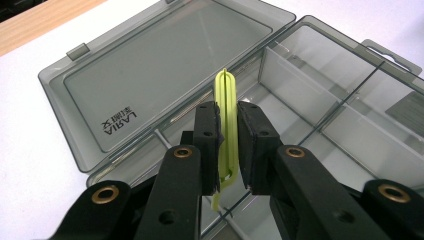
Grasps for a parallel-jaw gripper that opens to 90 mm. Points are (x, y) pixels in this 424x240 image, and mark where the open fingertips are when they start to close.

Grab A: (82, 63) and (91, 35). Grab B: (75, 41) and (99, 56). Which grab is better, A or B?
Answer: B

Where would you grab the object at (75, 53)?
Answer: [[69, 41], [94, 65]]

